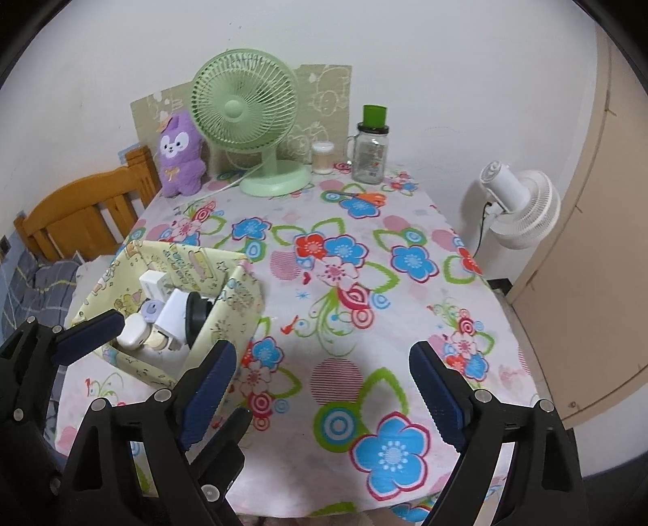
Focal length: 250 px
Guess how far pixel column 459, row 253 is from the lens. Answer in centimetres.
39.5 cm.

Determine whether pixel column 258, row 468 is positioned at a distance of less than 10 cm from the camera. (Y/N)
N.

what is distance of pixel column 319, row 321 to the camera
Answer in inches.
12.1 in.

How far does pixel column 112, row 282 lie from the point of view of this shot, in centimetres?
24.0 cm.

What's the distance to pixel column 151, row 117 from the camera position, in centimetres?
44.9 cm.

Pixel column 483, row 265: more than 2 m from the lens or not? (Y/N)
N.

